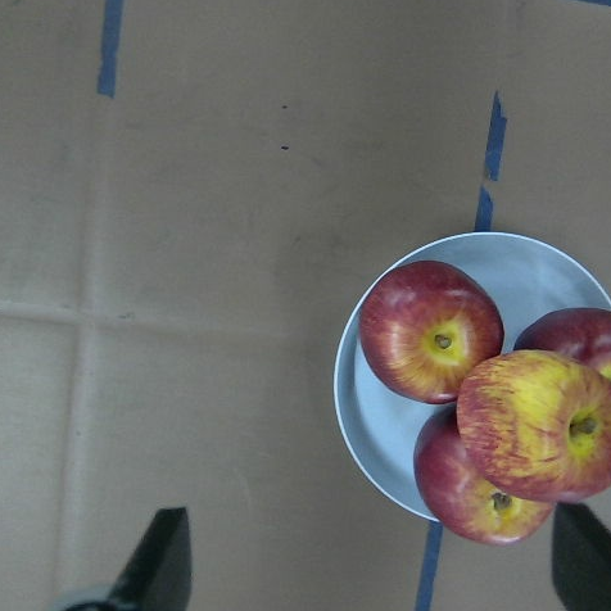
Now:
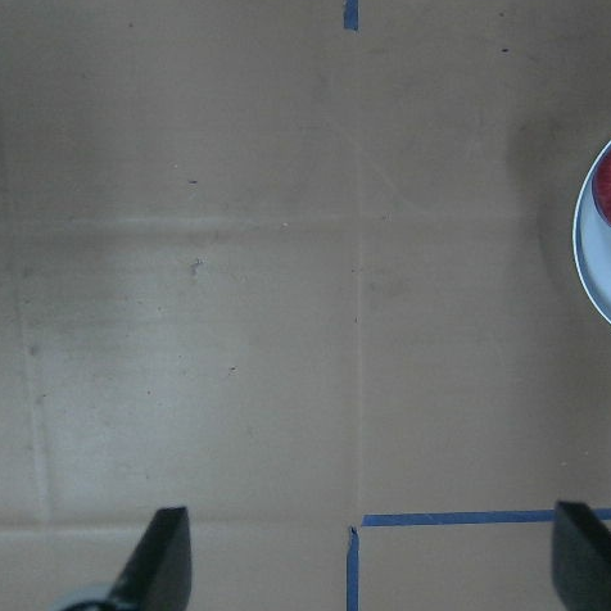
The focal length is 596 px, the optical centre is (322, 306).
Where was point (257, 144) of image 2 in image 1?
out of view
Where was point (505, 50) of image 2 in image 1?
[284, 148]
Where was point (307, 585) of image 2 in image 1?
out of view
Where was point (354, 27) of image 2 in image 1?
[110, 93]
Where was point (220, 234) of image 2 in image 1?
out of view
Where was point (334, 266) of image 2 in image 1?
[57, 365]
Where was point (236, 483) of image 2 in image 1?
out of view
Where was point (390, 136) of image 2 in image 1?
[141, 224]
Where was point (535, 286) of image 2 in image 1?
[297, 422]
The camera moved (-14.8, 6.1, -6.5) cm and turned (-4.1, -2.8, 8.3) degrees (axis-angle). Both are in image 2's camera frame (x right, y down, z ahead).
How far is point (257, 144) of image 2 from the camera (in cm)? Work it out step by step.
Same point in image 1: out of view, so can't triangulate
Estimated depth ~ 42.5 cm
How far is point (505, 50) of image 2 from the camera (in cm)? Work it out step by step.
Same point in image 1: (284, 148)
Lens distortion: small
Without the rotation = (284, 148) rotated by (4.1, 2.8, -8.3) degrees = (287, 107)
Disparity in x = 287 - 505 = -218 px
Pixels from centre = 287 - 322 = -35 px
Depth = (focal length * move right - pixels from centre * move ahead) / disparity = (596 * (-14.8) - (-35) * (-6.5)) / (-218) = (-8820.8 - 227.5) / (-218) = -9048.3 / (-218) = 41.5 cm
